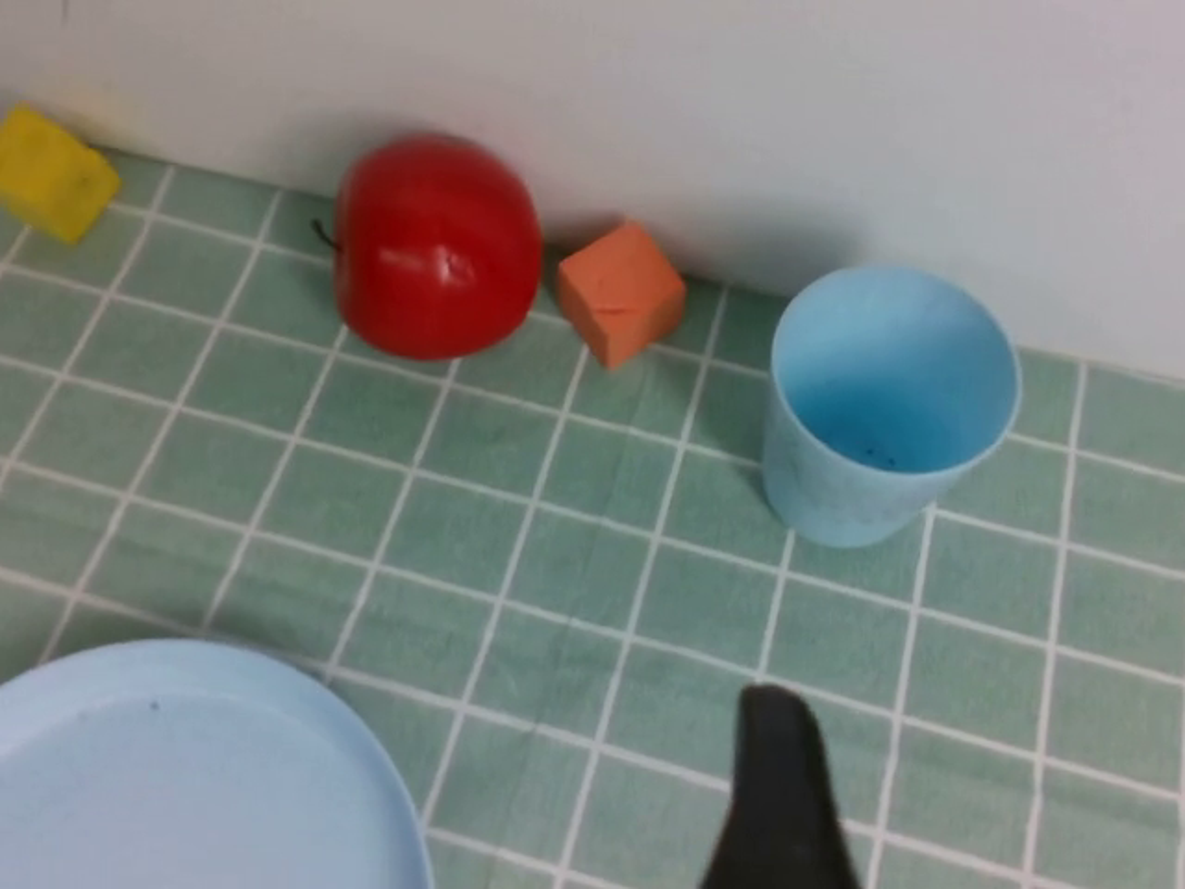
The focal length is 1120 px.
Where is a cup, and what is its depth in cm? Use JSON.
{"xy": [895, 371], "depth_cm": 41.3}
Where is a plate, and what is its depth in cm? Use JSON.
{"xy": [171, 763], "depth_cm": 39.2}
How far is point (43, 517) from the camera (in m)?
0.442
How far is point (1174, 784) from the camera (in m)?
0.406
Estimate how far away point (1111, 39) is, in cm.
32.7
